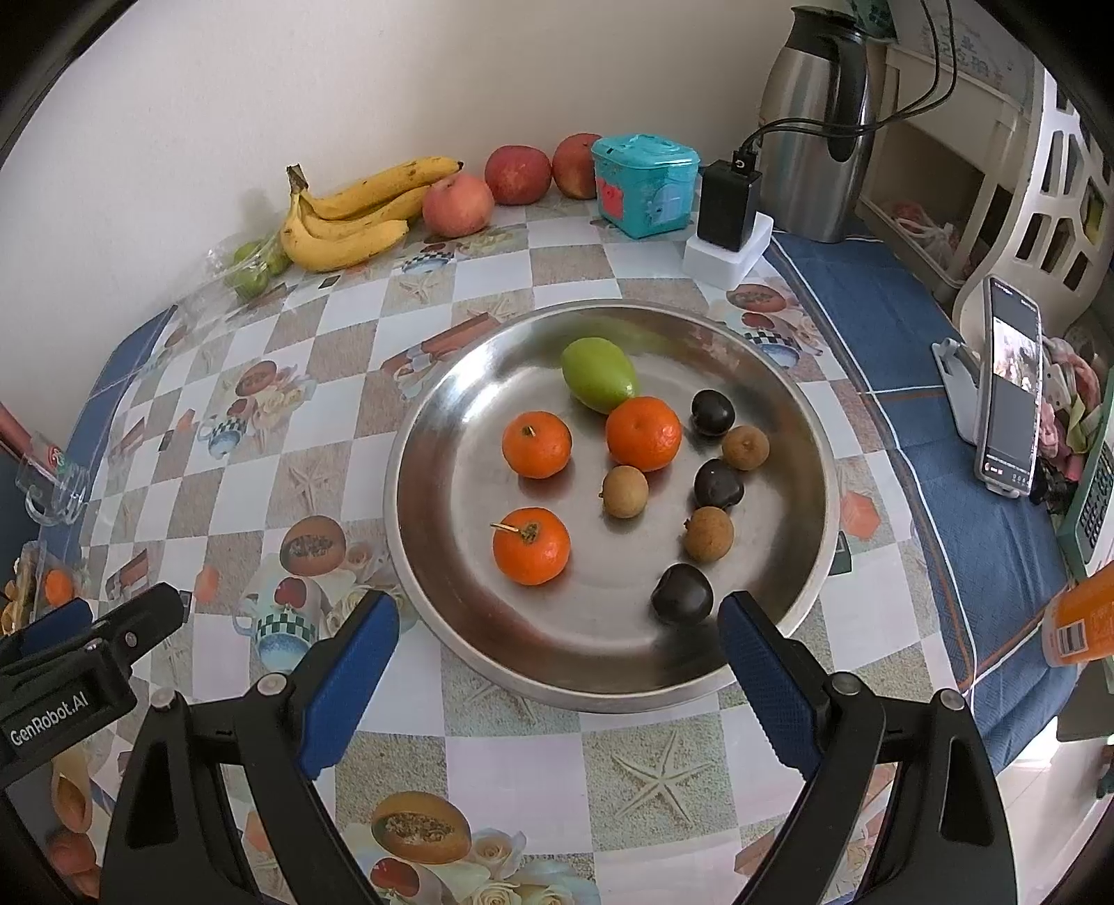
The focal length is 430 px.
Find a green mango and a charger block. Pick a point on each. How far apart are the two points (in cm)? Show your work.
Green mango: at (599, 374), depth ≈ 23.3 cm
Charger block: at (728, 202), depth ≈ 25.0 cm
Gap across the image ≈ 18.0 cm
Depth gap = 25.0 − 23.3 = 1.7 cm
Total distance = √(gap across the image² + depth gap²) = √(18.0² + 1.7²) = 18.1 cm
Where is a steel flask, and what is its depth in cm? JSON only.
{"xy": [801, 174], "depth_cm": 30.1}
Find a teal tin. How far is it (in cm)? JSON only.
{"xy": [645, 185], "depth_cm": 29.4}
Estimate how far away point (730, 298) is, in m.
0.301
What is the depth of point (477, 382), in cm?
25.5
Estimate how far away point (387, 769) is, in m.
0.168
